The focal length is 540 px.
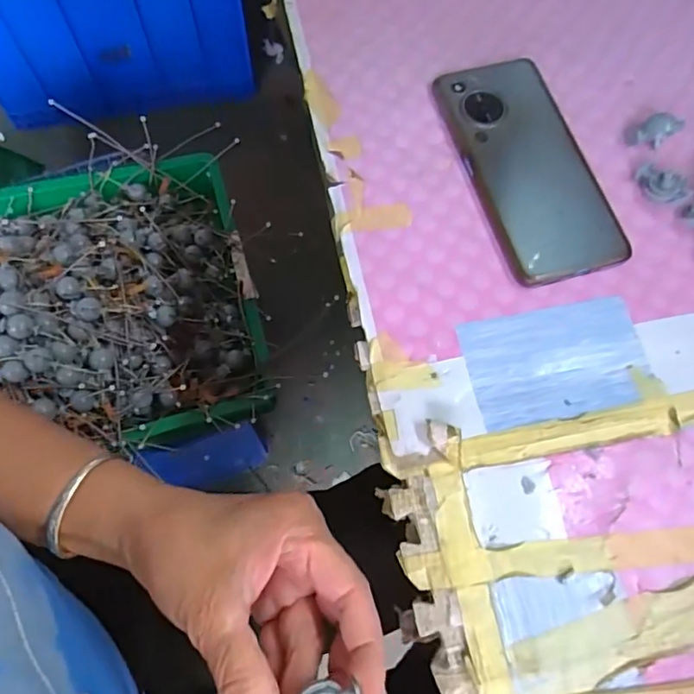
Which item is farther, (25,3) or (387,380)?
(25,3)

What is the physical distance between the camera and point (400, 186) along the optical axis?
1.160ft

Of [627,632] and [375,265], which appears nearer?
[627,632]

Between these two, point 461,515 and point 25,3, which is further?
point 25,3

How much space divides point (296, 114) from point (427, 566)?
3.895 ft

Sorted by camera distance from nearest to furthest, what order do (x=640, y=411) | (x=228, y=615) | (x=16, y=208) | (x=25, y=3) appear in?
(x=228, y=615) → (x=640, y=411) → (x=16, y=208) → (x=25, y=3)

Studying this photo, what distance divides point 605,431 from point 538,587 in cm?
9.4

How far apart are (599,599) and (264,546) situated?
172 millimetres

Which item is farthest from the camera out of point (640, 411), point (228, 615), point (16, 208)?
point (16, 208)

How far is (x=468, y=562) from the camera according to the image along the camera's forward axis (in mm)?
277

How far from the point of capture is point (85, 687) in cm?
26.9

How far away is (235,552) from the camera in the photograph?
0.246m

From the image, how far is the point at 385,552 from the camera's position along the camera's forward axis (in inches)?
18.67

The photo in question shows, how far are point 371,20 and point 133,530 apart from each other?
0.382 m

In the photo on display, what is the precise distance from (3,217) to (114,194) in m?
0.136

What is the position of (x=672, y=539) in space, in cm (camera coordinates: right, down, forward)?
(17.3, 10.2, 28.4)

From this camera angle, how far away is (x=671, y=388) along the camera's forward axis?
0.314 meters

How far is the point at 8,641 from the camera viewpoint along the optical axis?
0.226 metres

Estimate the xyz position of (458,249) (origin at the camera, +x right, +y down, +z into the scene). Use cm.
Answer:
(7.1, -6.3, 34.2)

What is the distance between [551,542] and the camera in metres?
0.283

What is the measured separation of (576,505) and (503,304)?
0.401 ft

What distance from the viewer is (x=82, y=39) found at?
3.488ft

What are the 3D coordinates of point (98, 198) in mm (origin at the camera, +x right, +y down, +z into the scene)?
(-329, -198, 711)
